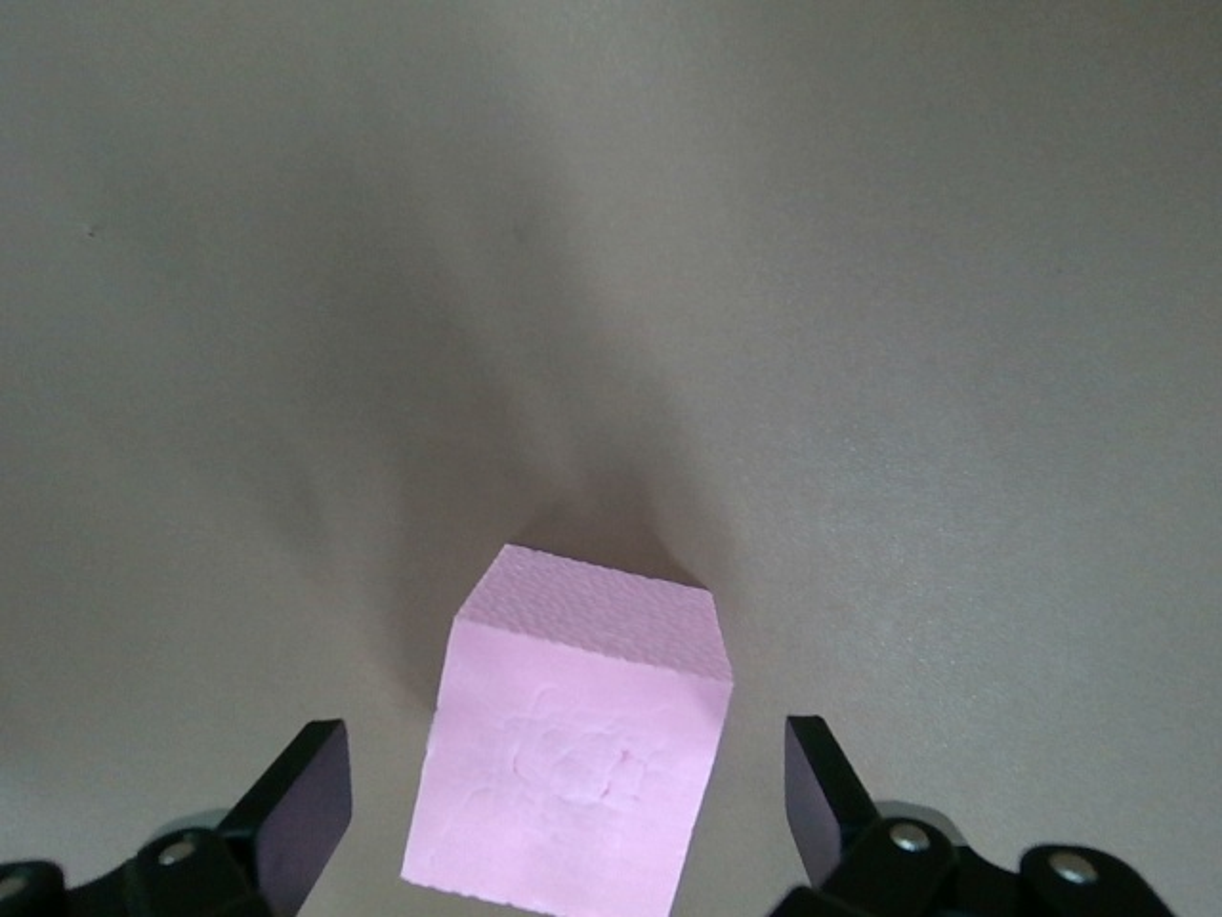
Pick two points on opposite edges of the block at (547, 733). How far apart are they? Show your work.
Actual size ≈ 5.7 cm
Endpoints: (437, 708), (709, 770)
Size in pixels = √((709 - 437)² + (770 - 708)²) = 279 px
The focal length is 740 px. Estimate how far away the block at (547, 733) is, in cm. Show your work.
Distance = focal length × actual size / size in pixels = 740 × 5.7 / 279 = 15.1 cm
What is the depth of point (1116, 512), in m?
0.205
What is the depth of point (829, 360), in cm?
20.1
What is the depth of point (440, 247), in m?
0.201
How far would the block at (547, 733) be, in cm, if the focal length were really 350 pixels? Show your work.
Distance = focal length × actual size / size in pixels = 350 × 5.7 / 279 = 7.2 cm
